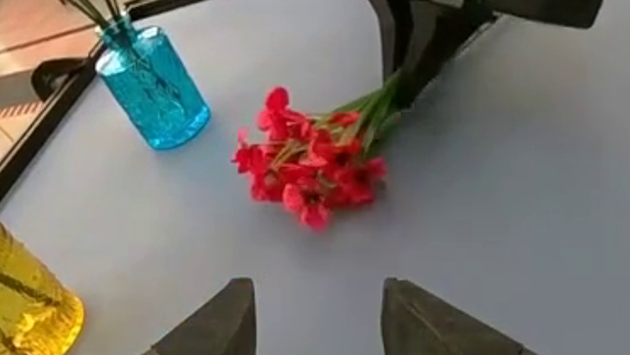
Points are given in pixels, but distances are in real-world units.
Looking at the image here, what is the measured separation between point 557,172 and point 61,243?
352mm

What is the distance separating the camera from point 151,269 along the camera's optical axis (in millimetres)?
360

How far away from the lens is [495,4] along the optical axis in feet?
0.968

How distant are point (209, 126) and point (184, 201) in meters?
0.086

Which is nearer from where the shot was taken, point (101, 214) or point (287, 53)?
point (101, 214)

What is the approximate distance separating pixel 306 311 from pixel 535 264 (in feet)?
0.383

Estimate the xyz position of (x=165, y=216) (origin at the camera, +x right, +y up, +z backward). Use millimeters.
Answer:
(-110, -29, -396)

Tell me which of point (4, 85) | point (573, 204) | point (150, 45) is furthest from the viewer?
point (4, 85)

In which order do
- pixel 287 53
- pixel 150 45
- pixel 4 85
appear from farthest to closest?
pixel 4 85
pixel 287 53
pixel 150 45

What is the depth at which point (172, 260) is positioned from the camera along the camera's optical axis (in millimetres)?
360

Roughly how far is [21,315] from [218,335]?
0.287 meters

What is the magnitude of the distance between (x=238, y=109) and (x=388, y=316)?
1.255 feet

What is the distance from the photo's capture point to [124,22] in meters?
0.416

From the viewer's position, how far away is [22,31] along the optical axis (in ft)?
12.670

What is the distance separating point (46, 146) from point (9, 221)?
10.6 cm

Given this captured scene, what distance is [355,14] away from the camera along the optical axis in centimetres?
51.3

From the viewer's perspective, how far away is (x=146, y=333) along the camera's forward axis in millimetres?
321

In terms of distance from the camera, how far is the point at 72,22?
3583mm

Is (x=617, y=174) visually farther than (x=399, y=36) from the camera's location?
No

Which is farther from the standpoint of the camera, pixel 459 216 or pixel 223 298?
pixel 459 216

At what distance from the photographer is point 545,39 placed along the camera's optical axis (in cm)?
39.2

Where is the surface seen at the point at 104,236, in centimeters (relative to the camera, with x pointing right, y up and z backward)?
(-16.1, -4.5, -40.5)

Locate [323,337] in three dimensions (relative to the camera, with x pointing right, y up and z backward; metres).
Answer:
(0.004, -0.082, -0.279)
